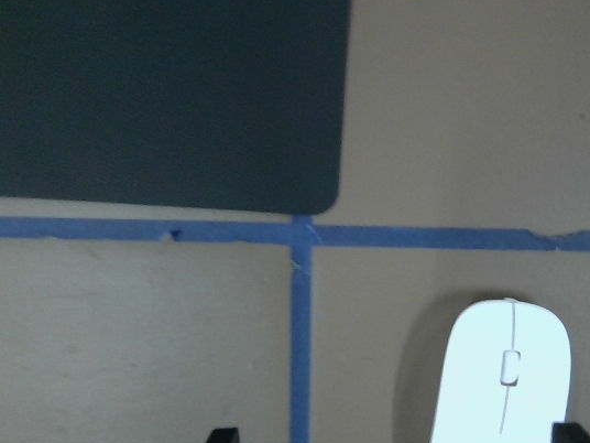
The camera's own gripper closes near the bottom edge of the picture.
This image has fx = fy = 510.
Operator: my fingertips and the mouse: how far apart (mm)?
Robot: Straight-line range from the fingertips to the mouse: 86 millimetres.
